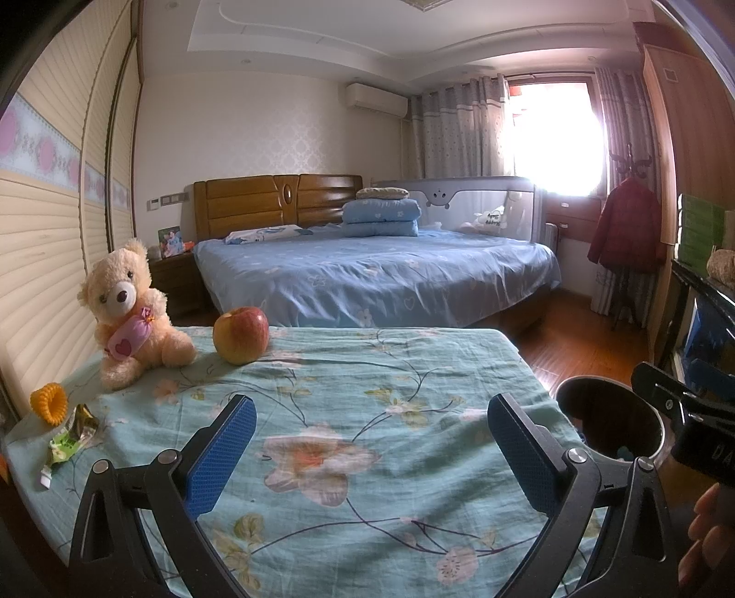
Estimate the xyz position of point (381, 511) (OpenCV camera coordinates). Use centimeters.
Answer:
(0.8, 15.5, 18.5)

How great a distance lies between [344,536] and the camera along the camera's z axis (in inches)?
6.41

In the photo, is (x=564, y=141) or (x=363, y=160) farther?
(x=363, y=160)

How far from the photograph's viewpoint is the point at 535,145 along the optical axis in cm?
204.9

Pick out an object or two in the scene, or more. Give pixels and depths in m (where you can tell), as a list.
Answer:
- floral cloth (368, 391): 0.342 m
- teddy bear (129, 311): 0.305 m
- red apple (241, 336): 0.376 m
- crumpled green wrapper (69, 439)
- blue bed (377, 272): 0.738 m
- bin (611, 426)

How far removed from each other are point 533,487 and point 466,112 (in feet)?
10.724

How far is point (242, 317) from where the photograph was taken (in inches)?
15.05

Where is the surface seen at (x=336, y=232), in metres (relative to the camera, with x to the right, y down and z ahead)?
(-0.285, -0.654, 2.161)

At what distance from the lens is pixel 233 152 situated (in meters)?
2.023

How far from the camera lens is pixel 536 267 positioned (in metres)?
1.298

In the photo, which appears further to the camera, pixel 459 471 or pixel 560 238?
pixel 560 238

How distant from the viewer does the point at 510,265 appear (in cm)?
113.4

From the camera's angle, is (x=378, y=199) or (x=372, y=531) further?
(x=378, y=199)

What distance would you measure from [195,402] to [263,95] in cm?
294.0

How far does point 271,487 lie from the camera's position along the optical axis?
0.668 feet

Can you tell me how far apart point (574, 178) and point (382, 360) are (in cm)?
266.0

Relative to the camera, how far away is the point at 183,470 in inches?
2.14

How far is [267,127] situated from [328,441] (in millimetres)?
2853
